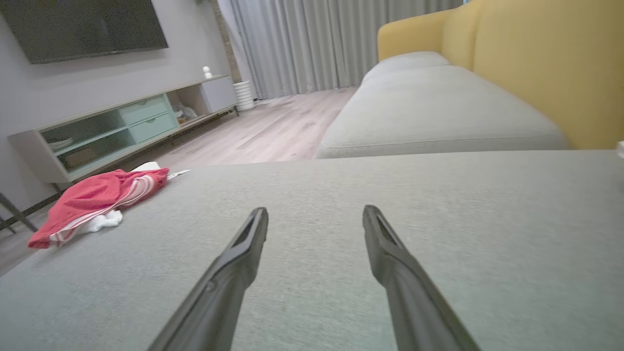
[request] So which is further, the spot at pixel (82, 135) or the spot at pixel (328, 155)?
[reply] the spot at pixel (82, 135)
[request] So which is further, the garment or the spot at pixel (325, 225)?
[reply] the garment
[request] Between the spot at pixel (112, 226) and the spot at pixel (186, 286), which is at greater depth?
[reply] the spot at pixel (112, 226)
